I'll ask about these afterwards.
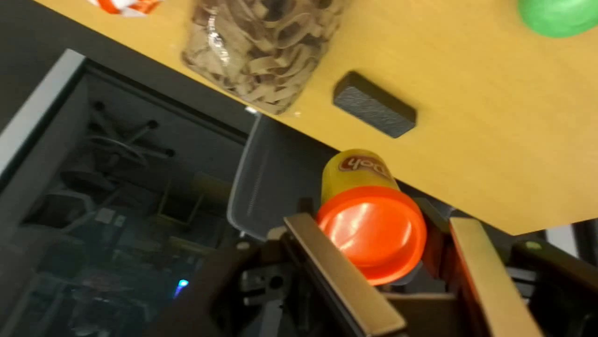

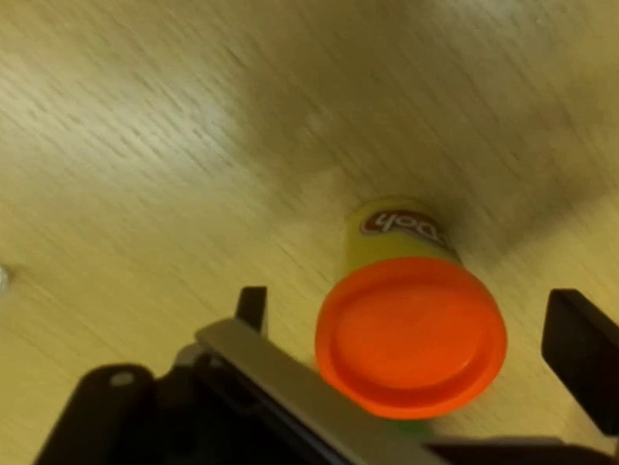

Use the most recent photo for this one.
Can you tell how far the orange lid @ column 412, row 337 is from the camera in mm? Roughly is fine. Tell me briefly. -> Close to 153 millimetres.
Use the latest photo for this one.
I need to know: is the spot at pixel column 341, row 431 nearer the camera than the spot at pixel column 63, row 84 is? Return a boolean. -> true
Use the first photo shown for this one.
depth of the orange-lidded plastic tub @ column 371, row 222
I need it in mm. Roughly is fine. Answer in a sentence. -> I'd estimate 153 millimetres.
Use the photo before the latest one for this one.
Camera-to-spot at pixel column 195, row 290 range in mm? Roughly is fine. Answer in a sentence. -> Its depth is about 91 millimetres.
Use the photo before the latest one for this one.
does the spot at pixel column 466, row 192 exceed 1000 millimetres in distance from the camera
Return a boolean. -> false
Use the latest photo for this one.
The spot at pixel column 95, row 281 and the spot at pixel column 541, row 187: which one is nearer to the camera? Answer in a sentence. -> The nearer one is the spot at pixel column 541, row 187.
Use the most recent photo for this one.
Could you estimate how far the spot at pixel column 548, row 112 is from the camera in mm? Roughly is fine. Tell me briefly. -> Depth: 172 millimetres.
